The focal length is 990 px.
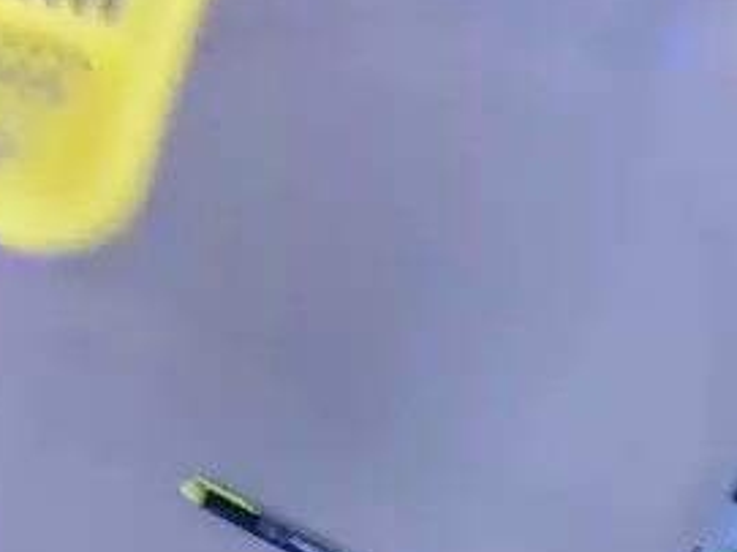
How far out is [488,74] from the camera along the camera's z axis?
0.453 m

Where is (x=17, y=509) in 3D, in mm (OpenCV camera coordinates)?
(-191, 127, 505)

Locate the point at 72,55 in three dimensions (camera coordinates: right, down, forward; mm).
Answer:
(-129, -97, 411)

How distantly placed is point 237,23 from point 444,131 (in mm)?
109

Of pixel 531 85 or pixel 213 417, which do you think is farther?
pixel 213 417

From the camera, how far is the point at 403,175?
1.526 ft

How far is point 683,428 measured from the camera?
52.3cm

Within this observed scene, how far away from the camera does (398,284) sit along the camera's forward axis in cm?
48.2

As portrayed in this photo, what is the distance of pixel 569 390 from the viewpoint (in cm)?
50.9

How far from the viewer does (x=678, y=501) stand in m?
0.538

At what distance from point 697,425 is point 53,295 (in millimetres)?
350

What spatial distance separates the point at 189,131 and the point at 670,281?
0.253 metres

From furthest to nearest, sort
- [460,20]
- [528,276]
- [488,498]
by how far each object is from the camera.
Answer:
[488,498]
[528,276]
[460,20]

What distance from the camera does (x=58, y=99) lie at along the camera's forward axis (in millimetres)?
355

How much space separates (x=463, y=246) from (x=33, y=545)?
0.286m

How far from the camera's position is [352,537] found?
20.69 inches

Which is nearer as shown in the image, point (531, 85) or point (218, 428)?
point (531, 85)

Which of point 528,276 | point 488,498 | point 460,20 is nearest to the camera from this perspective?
point 460,20

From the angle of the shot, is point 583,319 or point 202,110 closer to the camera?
point 202,110

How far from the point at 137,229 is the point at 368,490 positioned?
0.184m

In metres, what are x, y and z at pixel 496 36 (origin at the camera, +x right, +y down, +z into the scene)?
(0.060, -0.111, 0.448)

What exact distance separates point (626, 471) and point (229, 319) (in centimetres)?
23.4

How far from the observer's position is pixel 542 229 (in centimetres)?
48.0
